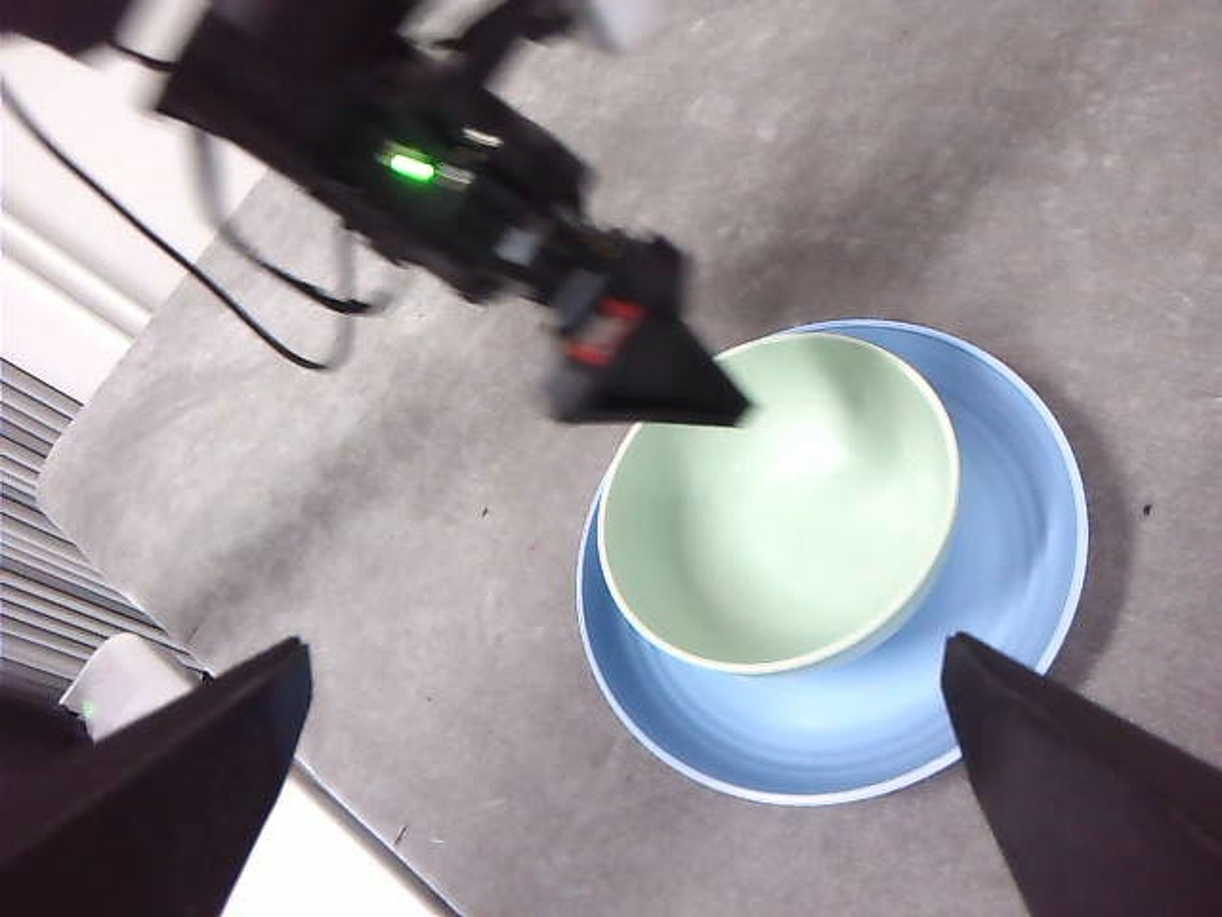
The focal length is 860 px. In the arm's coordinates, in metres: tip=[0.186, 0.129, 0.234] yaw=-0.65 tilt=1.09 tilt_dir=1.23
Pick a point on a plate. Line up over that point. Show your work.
Plate: pixel (1018, 554)
Where the gripper would land: (965, 905)
Error right in the image ~ 0.045 m
Error up in the image ~ 0.109 m
Image right, in the arm's axes = (cos(yaw), sin(yaw)) = (cos(-0.65), sin(-0.65)) = (0.796, -0.605)
Image up, in the arm's axes = (-sin(yaw), cos(yaw)) = (0.605, 0.796)
Move = error right * image right + error up * image up = 0.045 * (0.796, -0.605) + 0.109 * (0.605, 0.796) = (0.102, 0.060) m
Target = tip + move = (0.186, 0.129) + (0.102, 0.060) = (0.288, 0.189) m
Length of the move = sqrt(0.102**2 + 0.060**2) = 0.118 m
Lined up already (within 0.02 m)? 0.118 >= 0.02, so no
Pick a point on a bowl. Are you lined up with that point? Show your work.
Bowl: pixel (783, 497)
Where the gripper would land: (965, 905)
Error right in the image ~ -0.036 m
Error up in the image ~ 0.155 m
Image right, in the arm's axes = (cos(yaw), sin(yaw)) = (cos(-0.65), sin(-0.65)) = (0.796, -0.605)
Image up, in the arm's axes = (-sin(yaw), cos(yaw)) = (0.605, 0.796)
Move = error right * image right + error up * image up = -0.036 * (0.796, -0.605) + 0.155 * (0.605, 0.796) = (0.065, 0.145) m
Target = tip + move = (0.186, 0.129) + (0.065, 0.145) = (0.251, 0.274) m
Length of the move = sqrt(0.065**2 + 0.145**2) = 0.159 m
Lined up (within 0.02 m)? 0.159 >= 0.02, so no
